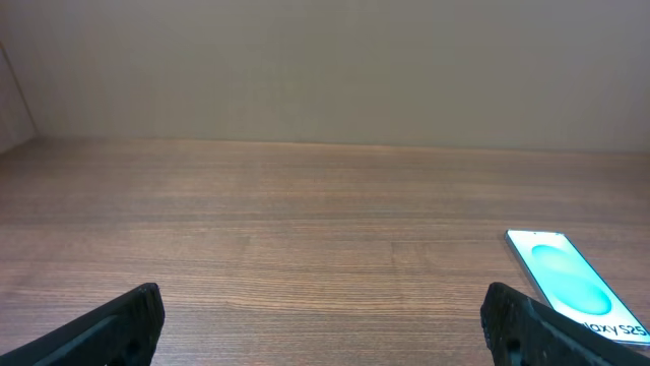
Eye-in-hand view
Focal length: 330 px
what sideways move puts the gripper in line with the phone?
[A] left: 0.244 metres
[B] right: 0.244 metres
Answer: B
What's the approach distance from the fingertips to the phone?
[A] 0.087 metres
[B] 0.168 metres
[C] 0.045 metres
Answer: B
